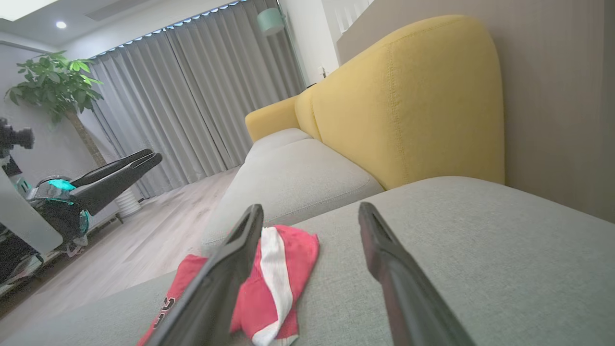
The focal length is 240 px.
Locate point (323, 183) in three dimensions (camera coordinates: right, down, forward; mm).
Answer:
(43, -25, 693)

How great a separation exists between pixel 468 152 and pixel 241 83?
3.31 metres

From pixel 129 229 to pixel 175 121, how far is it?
169.6cm

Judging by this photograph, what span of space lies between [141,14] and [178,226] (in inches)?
112.50

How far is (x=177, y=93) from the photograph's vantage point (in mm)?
3196

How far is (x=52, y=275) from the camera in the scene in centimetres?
177.9

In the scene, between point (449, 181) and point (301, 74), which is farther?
point (301, 74)

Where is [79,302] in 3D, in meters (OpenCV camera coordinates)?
(-1.271, 0.610, 1.261)

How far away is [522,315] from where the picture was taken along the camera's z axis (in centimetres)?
19.5

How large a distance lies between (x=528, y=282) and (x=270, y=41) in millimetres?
3713

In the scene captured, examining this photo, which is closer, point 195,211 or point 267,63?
point 195,211

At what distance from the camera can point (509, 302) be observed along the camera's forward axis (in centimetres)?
20.7

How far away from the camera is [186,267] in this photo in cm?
30.1

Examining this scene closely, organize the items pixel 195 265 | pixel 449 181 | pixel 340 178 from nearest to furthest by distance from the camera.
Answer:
pixel 195 265
pixel 449 181
pixel 340 178

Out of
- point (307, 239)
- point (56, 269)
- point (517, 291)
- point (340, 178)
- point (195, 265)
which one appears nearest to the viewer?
point (517, 291)

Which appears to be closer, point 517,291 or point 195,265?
point 517,291

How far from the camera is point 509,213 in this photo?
1.046 ft

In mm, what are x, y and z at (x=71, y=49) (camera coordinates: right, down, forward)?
(-3002, -1820, 2829)

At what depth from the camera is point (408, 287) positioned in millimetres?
69

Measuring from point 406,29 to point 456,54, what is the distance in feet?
0.42

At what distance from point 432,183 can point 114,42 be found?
4.07 m

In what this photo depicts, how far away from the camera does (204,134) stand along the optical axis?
3.39m

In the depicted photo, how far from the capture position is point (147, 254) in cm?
156.8
